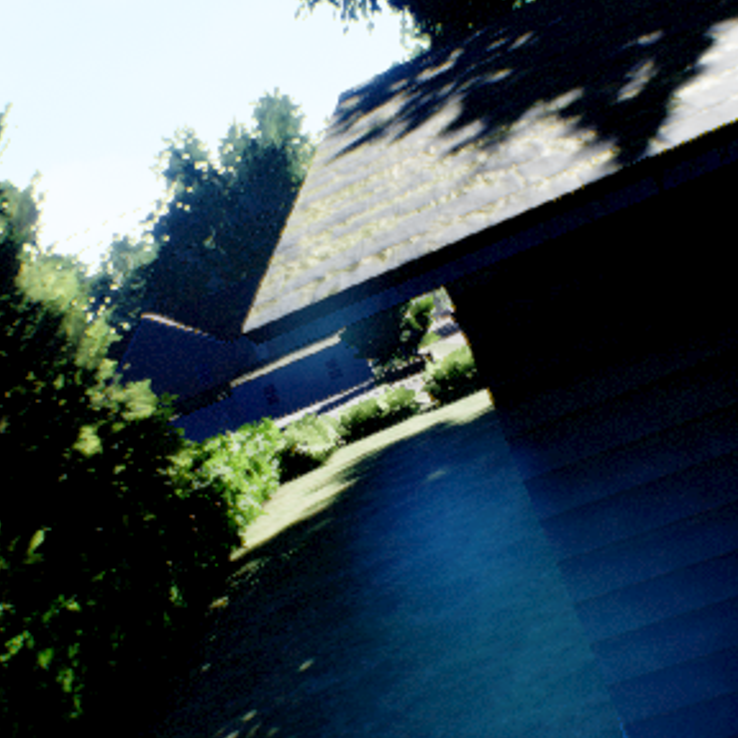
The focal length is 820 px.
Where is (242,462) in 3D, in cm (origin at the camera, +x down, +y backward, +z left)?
(252, -2182, 335)

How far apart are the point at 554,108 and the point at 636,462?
1710 millimetres

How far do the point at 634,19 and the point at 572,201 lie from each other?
114 inches

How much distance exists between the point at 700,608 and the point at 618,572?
44 cm

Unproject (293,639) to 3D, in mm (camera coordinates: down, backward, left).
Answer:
(3655, -10887, 1004)

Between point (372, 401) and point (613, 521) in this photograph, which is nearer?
point (613, 521)

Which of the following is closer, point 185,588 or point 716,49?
point 716,49

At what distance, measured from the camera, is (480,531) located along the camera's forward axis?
1220 centimetres

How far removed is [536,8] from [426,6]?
17949 millimetres

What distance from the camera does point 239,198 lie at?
79.9 meters

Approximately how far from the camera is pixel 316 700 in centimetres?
862

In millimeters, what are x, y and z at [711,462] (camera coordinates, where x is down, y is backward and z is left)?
(457, -3925, -1661)

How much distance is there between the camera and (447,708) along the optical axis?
729 cm

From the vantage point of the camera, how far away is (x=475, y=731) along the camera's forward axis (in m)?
6.71

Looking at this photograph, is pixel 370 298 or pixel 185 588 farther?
pixel 185 588

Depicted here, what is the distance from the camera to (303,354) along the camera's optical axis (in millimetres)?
61498

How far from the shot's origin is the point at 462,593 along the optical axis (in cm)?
999

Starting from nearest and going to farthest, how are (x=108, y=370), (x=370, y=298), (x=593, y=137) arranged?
(x=370, y=298) < (x=593, y=137) < (x=108, y=370)

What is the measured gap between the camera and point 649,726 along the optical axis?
162 inches

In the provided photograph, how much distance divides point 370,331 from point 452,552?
139ft

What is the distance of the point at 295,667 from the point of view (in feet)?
32.2

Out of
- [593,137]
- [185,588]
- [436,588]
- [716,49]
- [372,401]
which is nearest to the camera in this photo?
[593,137]

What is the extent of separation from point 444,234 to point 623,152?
636 millimetres
